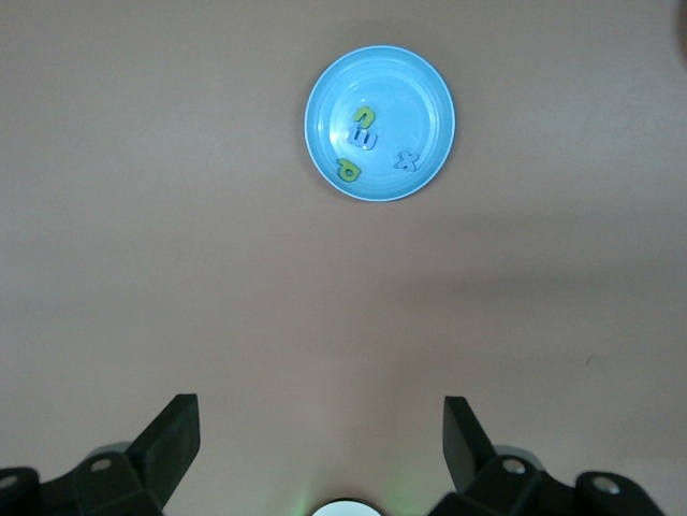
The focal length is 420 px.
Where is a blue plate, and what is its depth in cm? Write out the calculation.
Pixel: (418, 106)
Endpoints: (326, 177), (434, 68)
Span in pixels = sqrt((434 - 326)^2 + (177 - 68)^2) = 153 px
True span ≈ 19.9 cm
Depth = focal length * true span / span in pixels = 420 * 19.9 / 153 = 54.6 cm
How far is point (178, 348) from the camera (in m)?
0.657
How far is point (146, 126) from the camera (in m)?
0.587
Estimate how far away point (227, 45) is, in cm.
56.1
